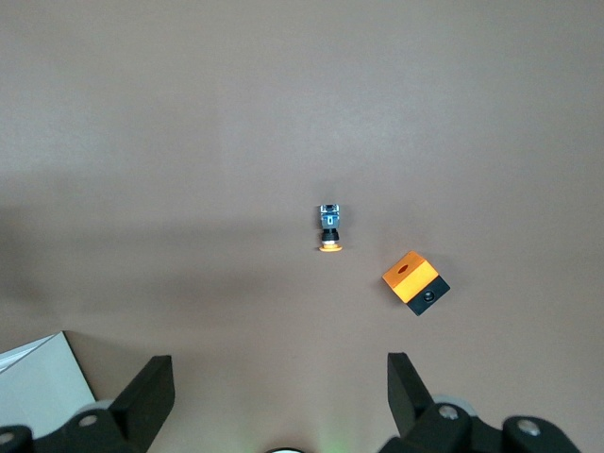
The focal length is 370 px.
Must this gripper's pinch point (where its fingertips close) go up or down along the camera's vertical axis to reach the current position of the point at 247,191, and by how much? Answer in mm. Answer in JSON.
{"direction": "up", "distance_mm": 123}

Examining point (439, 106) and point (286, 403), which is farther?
point (286, 403)

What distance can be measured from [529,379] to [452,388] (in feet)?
0.497

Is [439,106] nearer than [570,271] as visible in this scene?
Yes

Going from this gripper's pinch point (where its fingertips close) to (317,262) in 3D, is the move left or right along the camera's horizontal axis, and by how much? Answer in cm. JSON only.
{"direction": "right", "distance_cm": 3.4}

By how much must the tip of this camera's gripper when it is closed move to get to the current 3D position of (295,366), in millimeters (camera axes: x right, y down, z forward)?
(-5, 200, 519)

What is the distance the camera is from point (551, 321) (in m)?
0.678

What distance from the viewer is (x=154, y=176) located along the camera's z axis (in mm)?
616

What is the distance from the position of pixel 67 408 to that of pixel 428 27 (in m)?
0.861

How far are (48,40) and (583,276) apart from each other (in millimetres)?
1001

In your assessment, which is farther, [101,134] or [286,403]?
[286,403]

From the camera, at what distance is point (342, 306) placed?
664 millimetres

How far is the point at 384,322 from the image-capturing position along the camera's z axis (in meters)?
0.671

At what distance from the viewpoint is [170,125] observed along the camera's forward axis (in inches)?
23.72

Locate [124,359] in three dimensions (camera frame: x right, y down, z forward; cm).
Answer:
(-33.2, 24.2, 66.7)

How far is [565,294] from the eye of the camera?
0.669 metres

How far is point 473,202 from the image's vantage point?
2.088 ft

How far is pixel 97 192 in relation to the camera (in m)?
0.617

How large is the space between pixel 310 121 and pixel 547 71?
40.4 centimetres

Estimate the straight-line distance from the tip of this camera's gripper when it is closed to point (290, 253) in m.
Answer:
0.481

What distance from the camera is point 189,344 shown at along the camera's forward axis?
0.667 meters

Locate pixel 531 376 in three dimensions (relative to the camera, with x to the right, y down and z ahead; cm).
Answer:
(43.9, 28.6, 69.7)

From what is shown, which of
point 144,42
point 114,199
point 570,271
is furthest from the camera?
point 570,271

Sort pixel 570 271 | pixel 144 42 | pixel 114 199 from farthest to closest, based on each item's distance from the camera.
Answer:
1. pixel 570 271
2. pixel 114 199
3. pixel 144 42

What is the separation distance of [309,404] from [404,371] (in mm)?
636

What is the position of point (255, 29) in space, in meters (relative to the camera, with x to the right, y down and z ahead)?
(-0.078, -0.317, 0.579)

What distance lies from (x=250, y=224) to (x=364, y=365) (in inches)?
13.43
